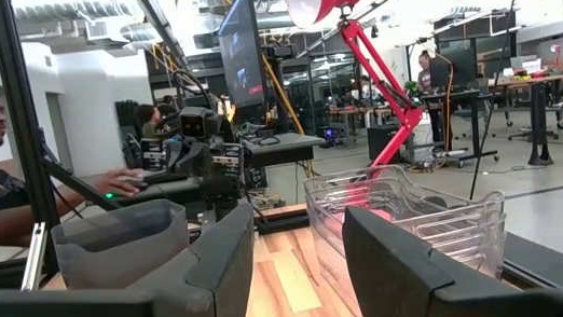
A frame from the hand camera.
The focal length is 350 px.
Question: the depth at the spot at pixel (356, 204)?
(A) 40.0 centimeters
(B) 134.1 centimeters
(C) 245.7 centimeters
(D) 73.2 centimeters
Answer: D

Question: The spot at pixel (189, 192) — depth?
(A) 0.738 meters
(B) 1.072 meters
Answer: B

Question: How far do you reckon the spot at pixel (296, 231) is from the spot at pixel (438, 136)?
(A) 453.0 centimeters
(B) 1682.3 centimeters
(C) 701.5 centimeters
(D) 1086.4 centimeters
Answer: A

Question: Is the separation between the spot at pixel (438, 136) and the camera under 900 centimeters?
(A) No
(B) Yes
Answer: B

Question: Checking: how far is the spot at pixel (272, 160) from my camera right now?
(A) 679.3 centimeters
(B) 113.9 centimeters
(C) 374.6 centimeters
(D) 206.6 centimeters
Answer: B

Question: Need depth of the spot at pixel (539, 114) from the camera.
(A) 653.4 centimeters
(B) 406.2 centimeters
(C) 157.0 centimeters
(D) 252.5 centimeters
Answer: B

